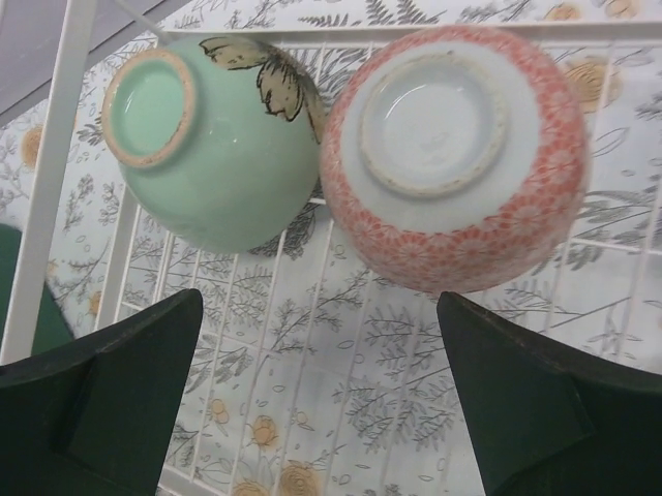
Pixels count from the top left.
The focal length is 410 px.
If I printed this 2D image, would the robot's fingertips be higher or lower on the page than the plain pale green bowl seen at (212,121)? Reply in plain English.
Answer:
The robot's fingertips are lower in the 2D image.
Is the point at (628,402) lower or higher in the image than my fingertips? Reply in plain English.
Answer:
The point at (628,402) is lower in the image.
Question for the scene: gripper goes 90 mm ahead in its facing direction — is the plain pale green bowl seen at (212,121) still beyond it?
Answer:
nope
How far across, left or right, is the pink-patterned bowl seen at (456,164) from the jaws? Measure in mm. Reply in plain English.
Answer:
44 mm to the right to line up with the pink-patterned bowl seen at (456,164).
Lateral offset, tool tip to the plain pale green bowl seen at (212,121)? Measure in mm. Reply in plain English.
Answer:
46 mm to the left, roughly.
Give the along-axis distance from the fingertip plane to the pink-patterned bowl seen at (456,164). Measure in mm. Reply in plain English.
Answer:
Around 22 mm forward.
